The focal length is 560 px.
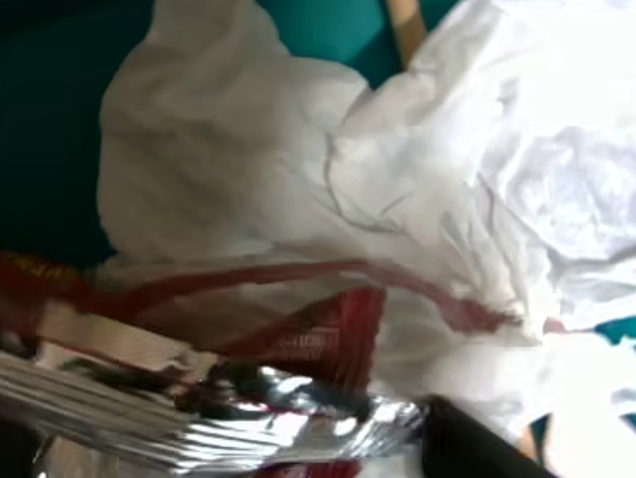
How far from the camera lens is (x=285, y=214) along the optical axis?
0.316 feet

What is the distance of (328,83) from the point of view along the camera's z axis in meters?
0.091

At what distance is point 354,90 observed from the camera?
92 mm

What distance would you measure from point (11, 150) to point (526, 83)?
0.101m

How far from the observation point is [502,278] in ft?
0.319

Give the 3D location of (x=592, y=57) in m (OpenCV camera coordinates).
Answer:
(0.041, -0.028, 0.091)

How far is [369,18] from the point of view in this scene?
104mm

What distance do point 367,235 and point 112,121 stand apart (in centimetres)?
5.0

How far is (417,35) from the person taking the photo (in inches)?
4.10

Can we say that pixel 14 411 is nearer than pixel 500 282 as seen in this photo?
Yes

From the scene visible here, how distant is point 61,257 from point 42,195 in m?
0.016

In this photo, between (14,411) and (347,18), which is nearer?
(14,411)

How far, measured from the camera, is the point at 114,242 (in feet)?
0.341

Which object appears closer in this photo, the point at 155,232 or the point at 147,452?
the point at 147,452

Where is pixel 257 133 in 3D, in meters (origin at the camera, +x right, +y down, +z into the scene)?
(-0.010, -0.018, 0.093)

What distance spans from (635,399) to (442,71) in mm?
105

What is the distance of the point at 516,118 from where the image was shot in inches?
3.70
